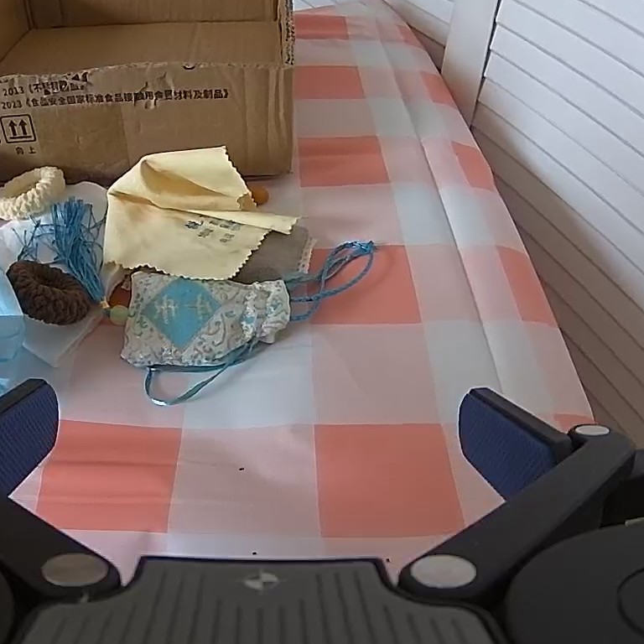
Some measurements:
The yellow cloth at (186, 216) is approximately 6.3 centimeters in width.
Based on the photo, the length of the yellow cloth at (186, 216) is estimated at 10.3 centimeters.
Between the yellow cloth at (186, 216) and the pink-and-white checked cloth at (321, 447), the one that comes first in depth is the pink-and-white checked cloth.
